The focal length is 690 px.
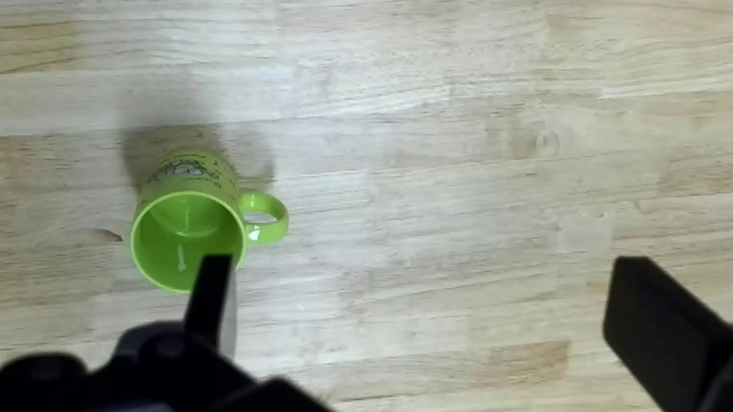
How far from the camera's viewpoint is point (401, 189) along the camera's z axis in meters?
0.63

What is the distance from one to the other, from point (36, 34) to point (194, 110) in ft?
0.44

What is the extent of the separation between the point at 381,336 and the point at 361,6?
12.58 inches

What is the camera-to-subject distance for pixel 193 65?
1.787ft

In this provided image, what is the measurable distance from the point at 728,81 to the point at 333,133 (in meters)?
0.36

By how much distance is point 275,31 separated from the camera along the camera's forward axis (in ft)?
1.80

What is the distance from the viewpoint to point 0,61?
1.675ft

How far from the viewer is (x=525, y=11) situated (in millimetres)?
586

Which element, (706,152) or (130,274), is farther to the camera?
(706,152)

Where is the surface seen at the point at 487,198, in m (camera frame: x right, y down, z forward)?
(0.109, -0.007, 0.651)

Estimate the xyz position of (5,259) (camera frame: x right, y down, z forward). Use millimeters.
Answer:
(-314, 47, 576)

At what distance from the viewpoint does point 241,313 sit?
0.65 meters

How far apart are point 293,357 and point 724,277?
44.5 cm

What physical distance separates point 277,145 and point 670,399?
18.63 inches

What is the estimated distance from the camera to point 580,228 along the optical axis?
686 mm

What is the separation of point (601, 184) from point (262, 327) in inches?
13.54

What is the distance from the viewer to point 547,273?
70.0 centimetres

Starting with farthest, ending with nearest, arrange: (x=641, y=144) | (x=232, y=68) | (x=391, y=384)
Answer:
(x=391, y=384)
(x=641, y=144)
(x=232, y=68)

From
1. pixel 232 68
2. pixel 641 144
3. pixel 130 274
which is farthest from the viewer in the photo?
pixel 641 144

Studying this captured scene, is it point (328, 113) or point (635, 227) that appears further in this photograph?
point (635, 227)

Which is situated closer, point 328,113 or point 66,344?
point 328,113

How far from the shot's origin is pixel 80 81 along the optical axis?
53.0cm

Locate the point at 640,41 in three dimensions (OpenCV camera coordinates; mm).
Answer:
(231, -141, 619)
